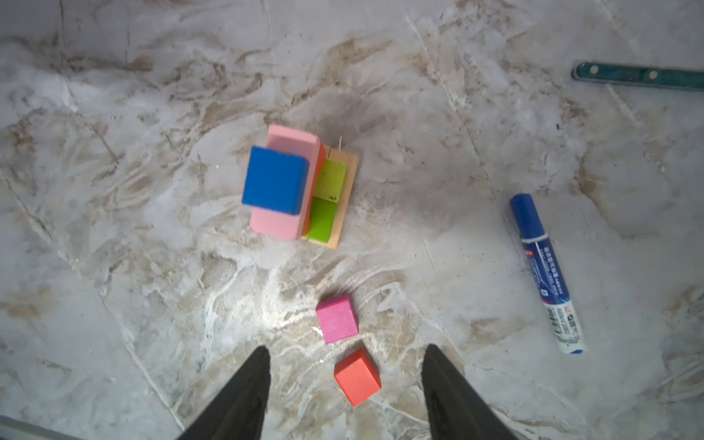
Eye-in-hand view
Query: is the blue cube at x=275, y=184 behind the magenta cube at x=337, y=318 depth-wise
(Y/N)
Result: N.
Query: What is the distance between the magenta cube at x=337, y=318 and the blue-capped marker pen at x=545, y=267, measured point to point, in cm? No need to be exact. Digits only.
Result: 17
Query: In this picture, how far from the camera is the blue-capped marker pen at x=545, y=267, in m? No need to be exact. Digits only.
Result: 0.20
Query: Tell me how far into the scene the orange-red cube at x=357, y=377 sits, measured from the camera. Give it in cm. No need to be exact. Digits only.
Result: 21
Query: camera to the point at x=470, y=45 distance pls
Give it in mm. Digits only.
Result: 212
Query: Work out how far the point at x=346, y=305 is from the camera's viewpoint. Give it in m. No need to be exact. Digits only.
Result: 0.21
